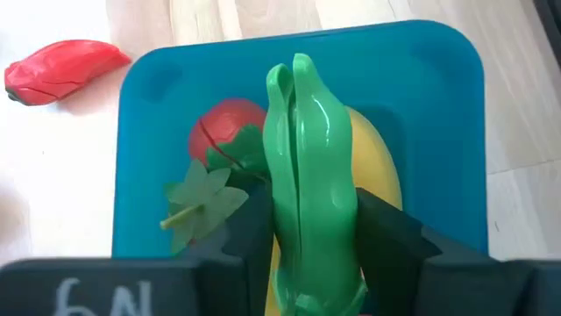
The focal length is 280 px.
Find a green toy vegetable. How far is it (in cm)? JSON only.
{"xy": [205, 201], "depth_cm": 12.2}
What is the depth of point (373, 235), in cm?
7.9
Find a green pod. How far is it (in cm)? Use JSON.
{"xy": [320, 289], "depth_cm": 9.0}
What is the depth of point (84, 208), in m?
0.197
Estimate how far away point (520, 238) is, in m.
0.133
